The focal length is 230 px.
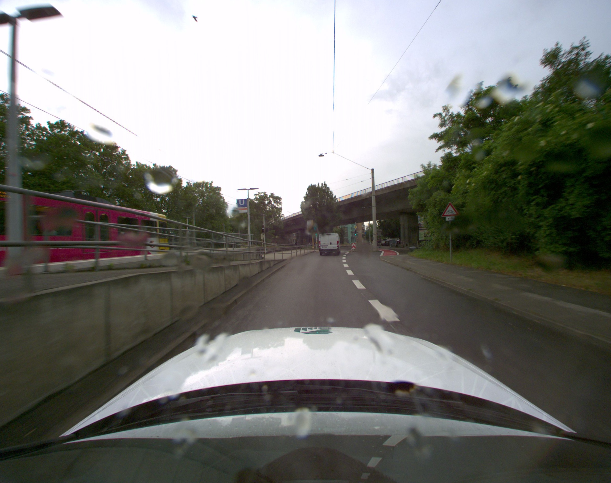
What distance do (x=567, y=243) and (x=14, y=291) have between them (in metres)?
11.5

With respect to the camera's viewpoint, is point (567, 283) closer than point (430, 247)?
Yes

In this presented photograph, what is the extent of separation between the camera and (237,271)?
729 cm

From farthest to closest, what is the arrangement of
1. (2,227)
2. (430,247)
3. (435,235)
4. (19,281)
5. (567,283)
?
(430,247)
(435,235)
(567,283)
(2,227)
(19,281)

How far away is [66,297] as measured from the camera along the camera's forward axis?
2.20 m

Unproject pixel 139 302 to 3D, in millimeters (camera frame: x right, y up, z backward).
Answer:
(-2318, -841, -3111)

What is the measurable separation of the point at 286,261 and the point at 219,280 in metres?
9.72

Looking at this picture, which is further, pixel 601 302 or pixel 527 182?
pixel 527 182

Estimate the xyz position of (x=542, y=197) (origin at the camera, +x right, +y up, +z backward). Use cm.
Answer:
(725, 132, -711)

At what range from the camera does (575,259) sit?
7.22 metres

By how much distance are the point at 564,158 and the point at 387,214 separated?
4041 centimetres

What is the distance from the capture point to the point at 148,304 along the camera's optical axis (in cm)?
328

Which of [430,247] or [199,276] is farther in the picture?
[430,247]

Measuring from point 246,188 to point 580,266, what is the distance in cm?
1567

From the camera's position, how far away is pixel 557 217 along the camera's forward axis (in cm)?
710

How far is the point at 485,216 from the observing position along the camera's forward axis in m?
10.7

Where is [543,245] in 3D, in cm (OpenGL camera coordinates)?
(778, -18, -762)

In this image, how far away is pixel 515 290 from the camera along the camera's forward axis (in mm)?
5902

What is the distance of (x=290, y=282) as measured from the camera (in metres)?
8.39

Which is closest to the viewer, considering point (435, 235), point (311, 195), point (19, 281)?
point (19, 281)

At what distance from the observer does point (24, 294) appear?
1.88 m

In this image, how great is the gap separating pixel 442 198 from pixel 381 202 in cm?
3011

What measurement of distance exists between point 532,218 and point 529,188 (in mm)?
1051
